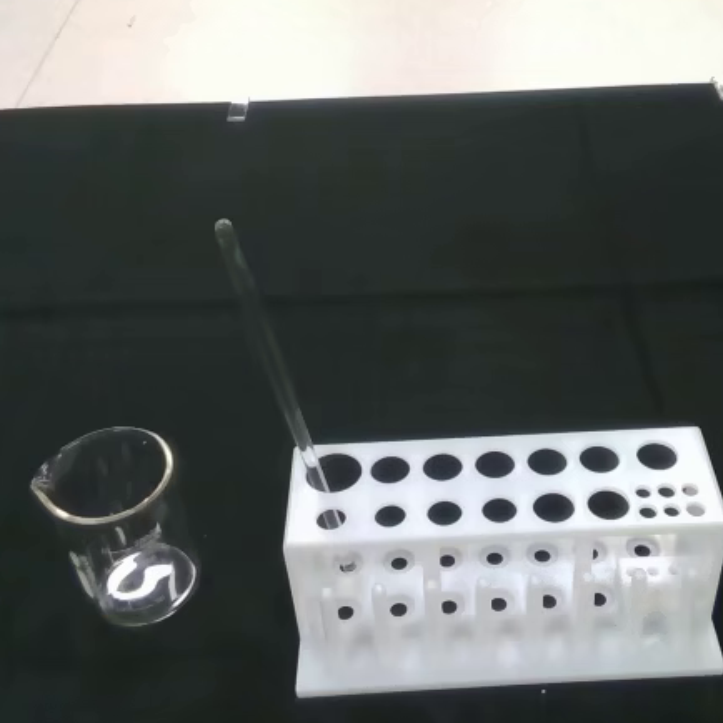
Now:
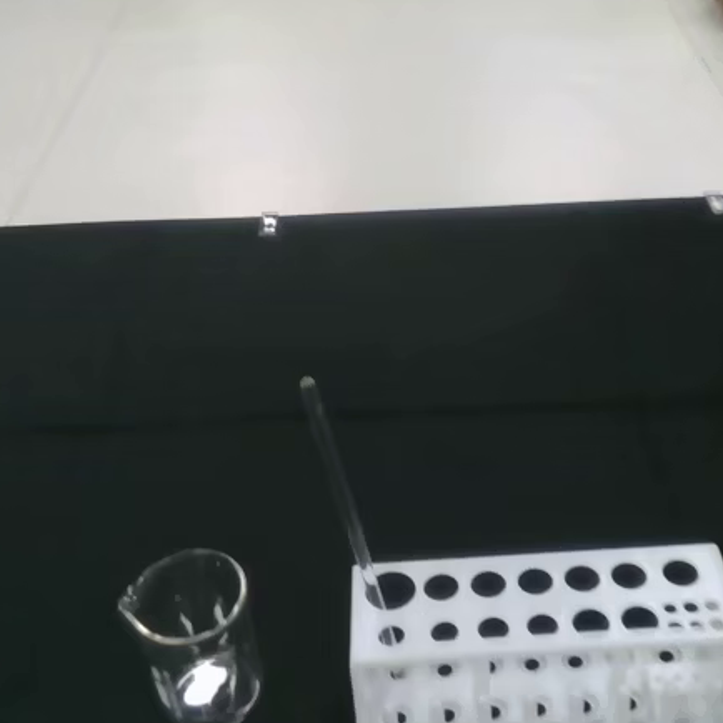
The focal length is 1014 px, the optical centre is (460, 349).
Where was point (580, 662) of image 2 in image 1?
[547, 556]
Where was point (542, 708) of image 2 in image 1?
[500, 602]
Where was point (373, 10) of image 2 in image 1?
out of view
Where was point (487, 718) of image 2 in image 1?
[437, 612]
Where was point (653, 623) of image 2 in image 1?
[623, 509]
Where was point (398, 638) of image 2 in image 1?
[339, 522]
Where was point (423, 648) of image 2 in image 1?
[366, 533]
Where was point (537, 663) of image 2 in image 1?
[500, 557]
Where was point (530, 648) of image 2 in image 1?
[484, 534]
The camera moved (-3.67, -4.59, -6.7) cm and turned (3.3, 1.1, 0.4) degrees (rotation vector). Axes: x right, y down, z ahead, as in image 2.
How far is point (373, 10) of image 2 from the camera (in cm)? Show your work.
In image 1: out of view, so can't triangulate
Depth by eye ~ 384.8 cm
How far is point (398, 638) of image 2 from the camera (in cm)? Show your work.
In image 1: (339, 522)
Lens distortion: small
Corrected for the turn = (339, 522) rotated by (-3.3, -1.1, -0.4) degrees = (319, 584)
Disparity in x = 319 - 398 = -79 px
Pixels from centre = 319 - 460 = -141 px
Depth = (focal length * move right - pixels from centre * move ahead) / disparity = (1014 * (-3.67) - (-141) * (-6.7)) / (-79) = (-3721.38 - 944.7) / (-79) = -4666.08 / (-79) = 59.1 cm
